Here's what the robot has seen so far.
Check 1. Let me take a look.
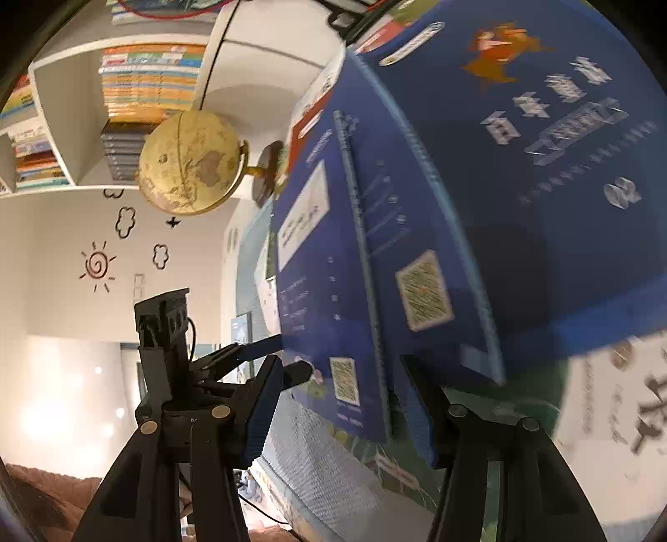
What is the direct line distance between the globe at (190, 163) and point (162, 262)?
156.1 centimeters.
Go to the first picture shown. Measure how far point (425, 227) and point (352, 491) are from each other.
20.1 centimeters.
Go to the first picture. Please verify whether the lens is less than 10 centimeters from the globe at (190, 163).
No.
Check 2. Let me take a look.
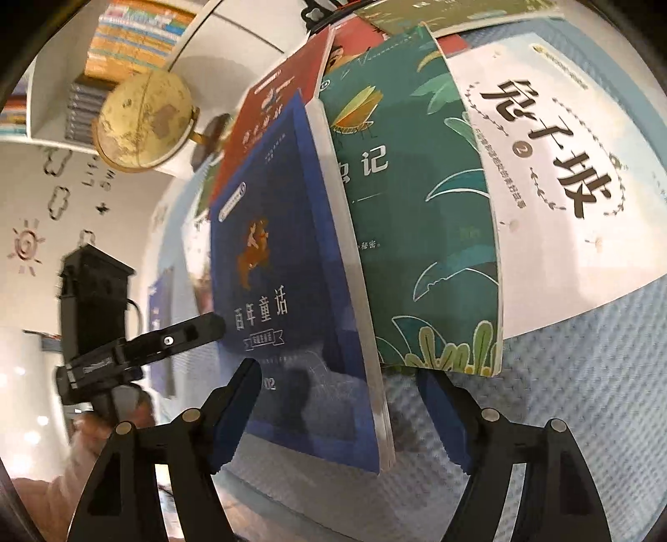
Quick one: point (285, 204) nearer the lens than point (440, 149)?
No.
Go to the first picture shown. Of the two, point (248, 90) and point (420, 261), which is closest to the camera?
Point (420, 261).
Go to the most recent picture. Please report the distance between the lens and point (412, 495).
10.4 centimeters.
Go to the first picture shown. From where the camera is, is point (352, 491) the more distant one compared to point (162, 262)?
No.
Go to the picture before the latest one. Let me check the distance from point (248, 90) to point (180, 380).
45.4 centimeters.
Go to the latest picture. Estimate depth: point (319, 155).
12.9 centimeters.
